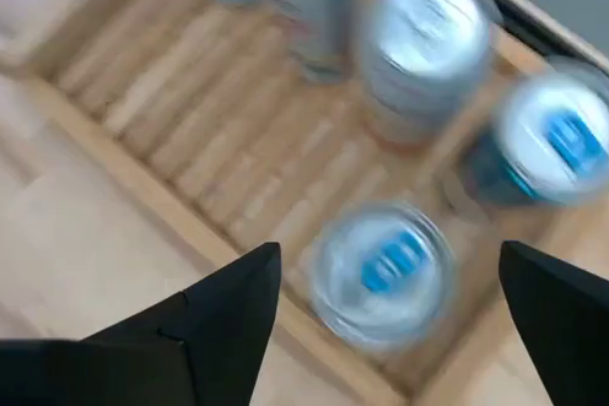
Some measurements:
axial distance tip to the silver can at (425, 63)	8.3 centimetres.
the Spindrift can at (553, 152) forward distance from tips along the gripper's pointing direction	5.1 centimetres.
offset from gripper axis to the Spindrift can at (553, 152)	Right by 6.4 centimetres, then up by 1.5 centimetres.
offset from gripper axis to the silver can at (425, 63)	Right by 1.8 centimetres, then up by 4.6 centimetres.
